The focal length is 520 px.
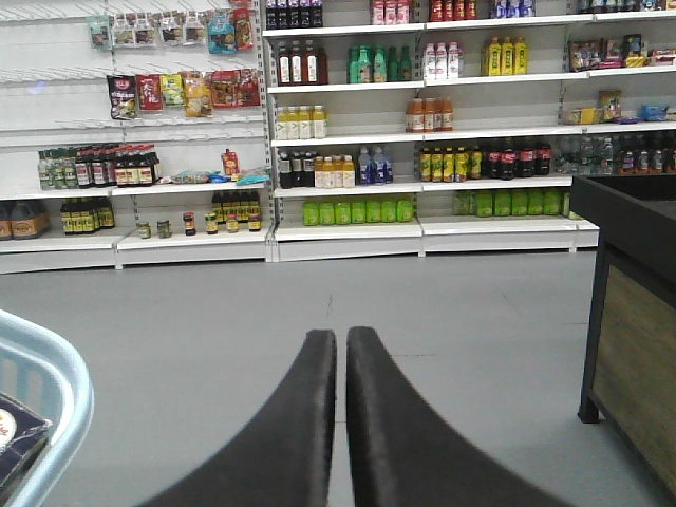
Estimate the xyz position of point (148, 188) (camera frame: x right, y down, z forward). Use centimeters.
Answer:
(-108.8, -28.0, 307.3)

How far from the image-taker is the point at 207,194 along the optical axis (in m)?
3.331

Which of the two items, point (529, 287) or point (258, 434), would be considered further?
point (529, 287)

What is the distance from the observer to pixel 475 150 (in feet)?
10.262

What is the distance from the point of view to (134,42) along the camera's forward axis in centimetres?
313.6

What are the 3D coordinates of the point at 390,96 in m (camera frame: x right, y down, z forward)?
(0.339, -0.856, 3.201)

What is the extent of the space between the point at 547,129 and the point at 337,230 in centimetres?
134.1

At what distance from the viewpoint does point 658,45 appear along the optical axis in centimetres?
303.8

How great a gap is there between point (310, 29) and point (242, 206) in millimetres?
1120

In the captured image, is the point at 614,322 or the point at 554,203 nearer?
the point at 614,322

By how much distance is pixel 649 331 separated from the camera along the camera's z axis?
1.235 metres

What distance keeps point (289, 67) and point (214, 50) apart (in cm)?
54.7

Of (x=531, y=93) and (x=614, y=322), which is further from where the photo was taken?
(x=531, y=93)

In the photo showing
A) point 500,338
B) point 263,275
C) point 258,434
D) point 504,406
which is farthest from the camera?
point 263,275

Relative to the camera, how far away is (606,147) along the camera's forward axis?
3.047 metres

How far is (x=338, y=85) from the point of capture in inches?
115.93

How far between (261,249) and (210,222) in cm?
37.9

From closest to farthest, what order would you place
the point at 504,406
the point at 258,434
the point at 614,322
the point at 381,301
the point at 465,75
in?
the point at 258,434, the point at 614,322, the point at 504,406, the point at 381,301, the point at 465,75

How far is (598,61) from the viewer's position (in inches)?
119.40

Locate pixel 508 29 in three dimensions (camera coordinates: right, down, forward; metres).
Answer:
(1.003, -1.198, 3.037)

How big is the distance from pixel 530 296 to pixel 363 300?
2.631 ft

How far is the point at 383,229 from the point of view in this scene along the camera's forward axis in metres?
3.144

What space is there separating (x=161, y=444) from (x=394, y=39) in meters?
2.488
